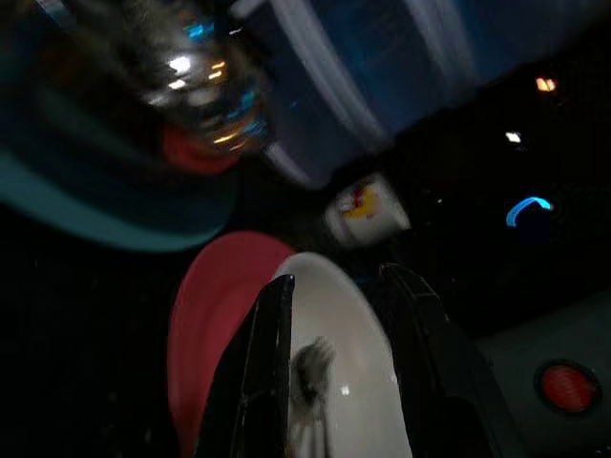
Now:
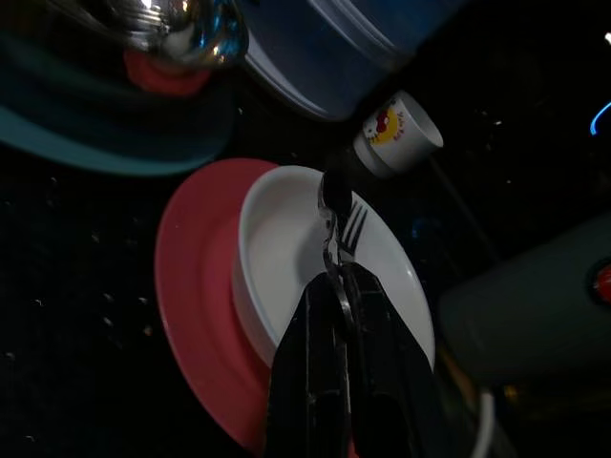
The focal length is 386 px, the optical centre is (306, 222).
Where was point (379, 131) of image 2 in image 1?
[353, 206]
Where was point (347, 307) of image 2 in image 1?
on the gripper
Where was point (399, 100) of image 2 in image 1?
[376, 182]
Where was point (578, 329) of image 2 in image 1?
[525, 428]
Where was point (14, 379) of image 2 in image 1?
out of view
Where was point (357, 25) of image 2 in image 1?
[352, 110]
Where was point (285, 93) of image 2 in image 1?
[271, 157]
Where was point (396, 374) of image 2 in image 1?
on the gripper
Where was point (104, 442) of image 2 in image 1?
out of view
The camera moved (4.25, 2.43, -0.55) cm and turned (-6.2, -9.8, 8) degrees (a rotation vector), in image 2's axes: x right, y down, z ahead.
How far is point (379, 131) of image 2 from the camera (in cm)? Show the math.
In image 1: (353, 206)
Lens distortion: small
With the camera's turn undone = (353, 206) rotated by (6.2, 9.8, -8) degrees = (417, 151)
Shift in x = 417 − 379 = 38 px
Pixels from centre = 417 − 306 = 111 px
Depth = (focal length × move right − pixels from centre × move ahead) / shift = (386 × 4.25 − 111 × (-0.55)) / 38 = (1640.5 − (-61.05)) / 38 = 1701.55 / 38 = 44.8 cm
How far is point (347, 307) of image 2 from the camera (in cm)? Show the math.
In image 1: it moves with the camera, so can't triangulate
Depth by eye ≈ 8.2 cm
